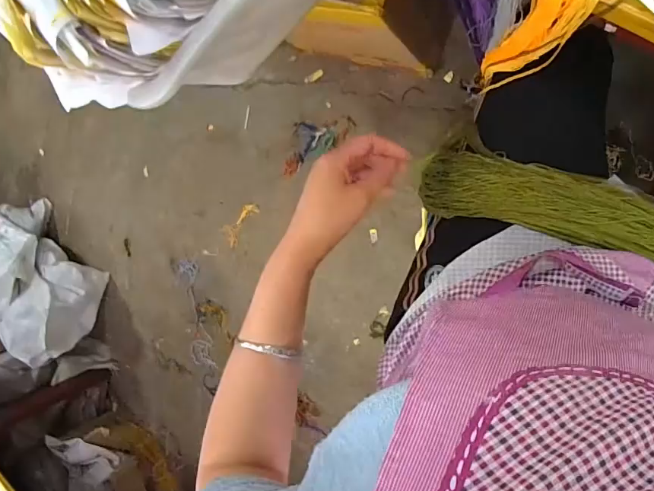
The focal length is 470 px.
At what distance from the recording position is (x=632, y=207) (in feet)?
1.141

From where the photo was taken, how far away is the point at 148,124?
1.312 meters

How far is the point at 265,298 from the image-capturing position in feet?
1.340

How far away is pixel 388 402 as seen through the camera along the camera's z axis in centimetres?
22.0

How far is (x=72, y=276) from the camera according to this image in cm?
130.1

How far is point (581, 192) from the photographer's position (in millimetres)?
373

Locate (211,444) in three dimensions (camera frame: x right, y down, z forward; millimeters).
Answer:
(-109, 164, 376)

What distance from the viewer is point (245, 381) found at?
15.35 inches

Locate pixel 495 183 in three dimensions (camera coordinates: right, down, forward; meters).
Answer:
(0.151, -0.058, 0.408)

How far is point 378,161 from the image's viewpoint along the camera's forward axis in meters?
0.463

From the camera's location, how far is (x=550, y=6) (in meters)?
0.291

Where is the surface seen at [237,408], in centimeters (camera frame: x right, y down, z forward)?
(-8.1, 13.3, 37.9)
